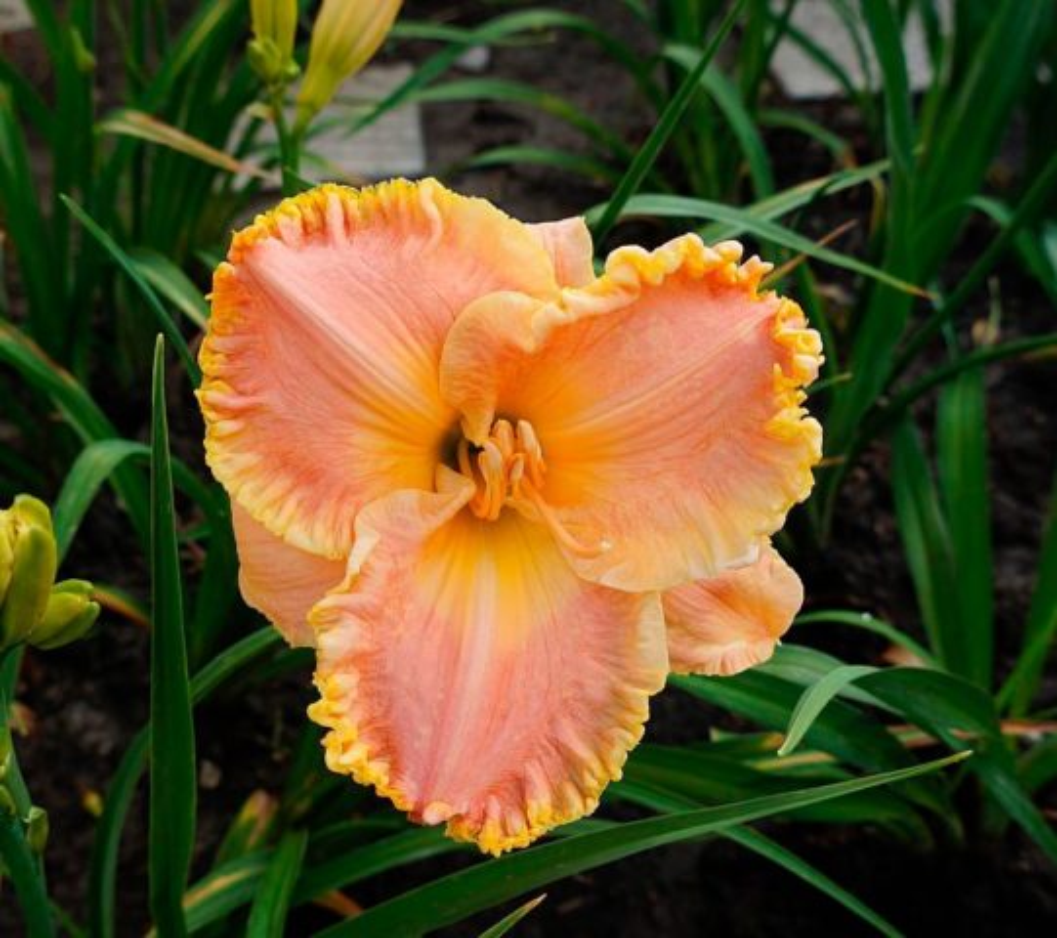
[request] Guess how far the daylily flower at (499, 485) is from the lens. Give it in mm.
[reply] 462 millimeters
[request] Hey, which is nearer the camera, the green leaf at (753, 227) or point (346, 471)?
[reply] Point (346, 471)
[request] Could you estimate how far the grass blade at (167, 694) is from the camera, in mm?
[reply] 455 millimeters
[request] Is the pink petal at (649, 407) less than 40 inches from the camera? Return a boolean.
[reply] True
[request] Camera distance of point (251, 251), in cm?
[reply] 43.4 centimeters
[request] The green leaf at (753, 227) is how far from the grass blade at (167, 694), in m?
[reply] 0.230 meters
